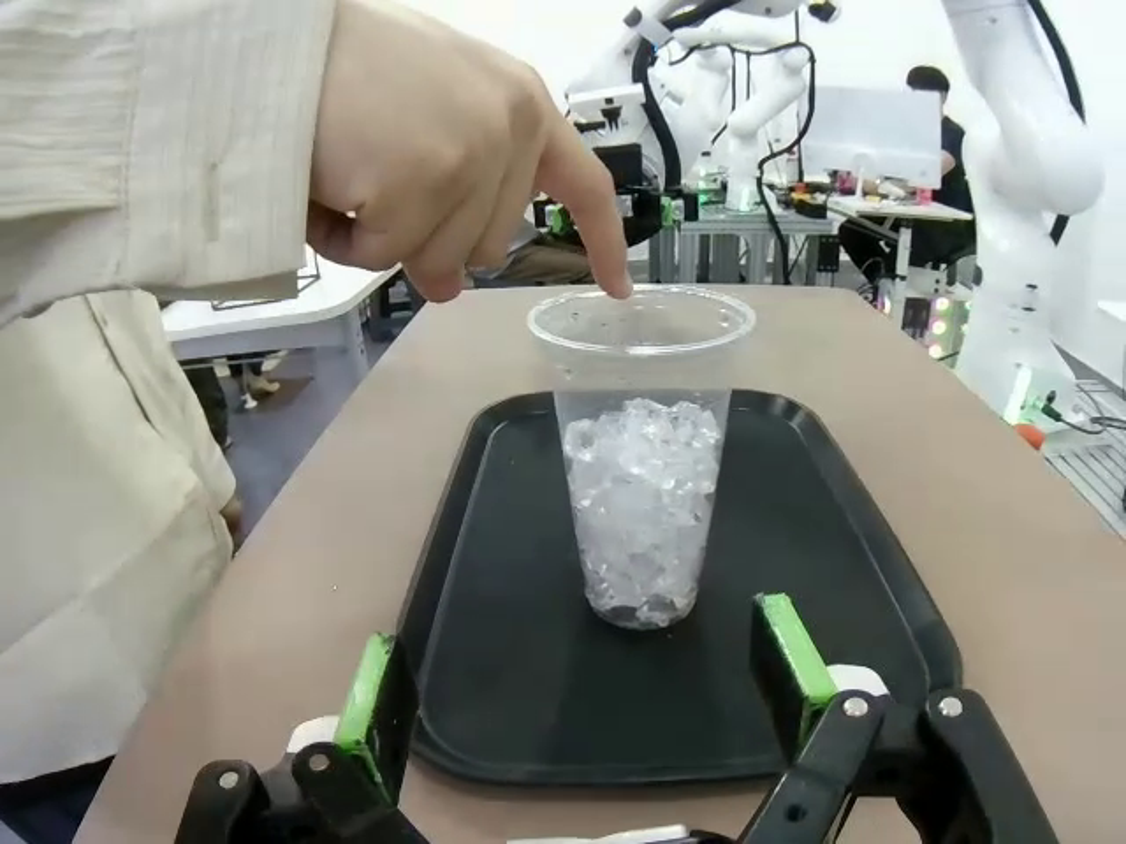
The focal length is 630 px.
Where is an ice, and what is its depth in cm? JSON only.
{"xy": [643, 461], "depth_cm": 24.7}
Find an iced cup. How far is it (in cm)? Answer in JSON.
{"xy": [643, 361], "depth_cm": 22.9}
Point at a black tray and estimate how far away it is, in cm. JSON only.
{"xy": [541, 695], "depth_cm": 26.6}
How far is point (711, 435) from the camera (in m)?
0.25
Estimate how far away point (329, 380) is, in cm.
279.6
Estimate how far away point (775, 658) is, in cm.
12.6
